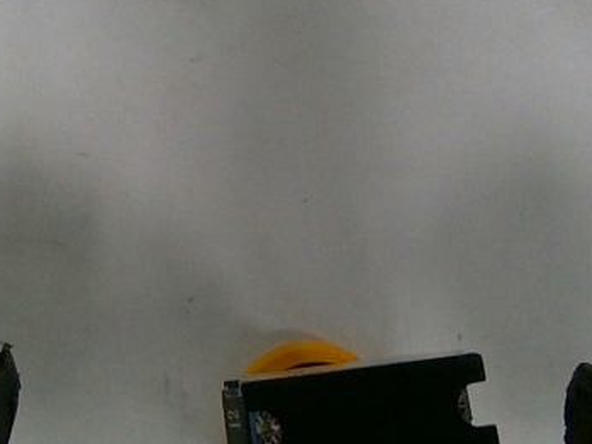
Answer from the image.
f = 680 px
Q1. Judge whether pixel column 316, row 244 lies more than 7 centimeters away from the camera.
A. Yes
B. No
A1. A

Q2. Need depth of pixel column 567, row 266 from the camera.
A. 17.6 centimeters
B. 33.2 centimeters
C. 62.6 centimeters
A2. A

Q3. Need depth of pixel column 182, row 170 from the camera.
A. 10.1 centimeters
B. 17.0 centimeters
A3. B

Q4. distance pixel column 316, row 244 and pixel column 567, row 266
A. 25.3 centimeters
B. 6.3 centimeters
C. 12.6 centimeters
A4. B

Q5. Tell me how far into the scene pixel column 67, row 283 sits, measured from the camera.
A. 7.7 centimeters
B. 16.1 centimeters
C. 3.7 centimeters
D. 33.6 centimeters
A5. B

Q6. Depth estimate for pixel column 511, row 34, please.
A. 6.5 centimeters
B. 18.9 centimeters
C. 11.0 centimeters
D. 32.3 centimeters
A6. B

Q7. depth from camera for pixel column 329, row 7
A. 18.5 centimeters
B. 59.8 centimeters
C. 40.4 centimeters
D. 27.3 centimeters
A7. A

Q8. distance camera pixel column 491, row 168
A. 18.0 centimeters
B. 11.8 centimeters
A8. A

